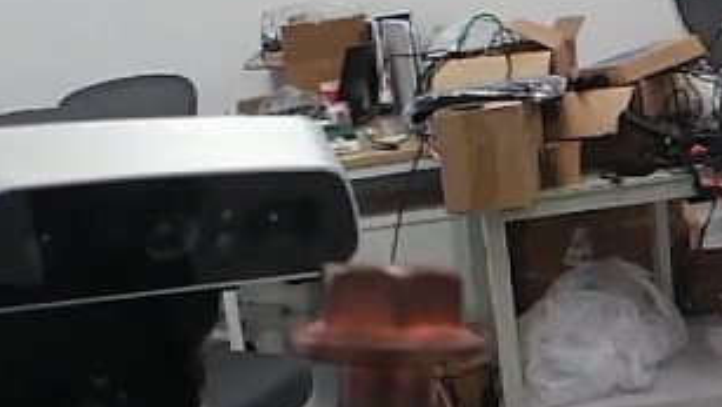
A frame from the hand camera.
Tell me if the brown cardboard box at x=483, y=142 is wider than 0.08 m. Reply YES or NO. YES
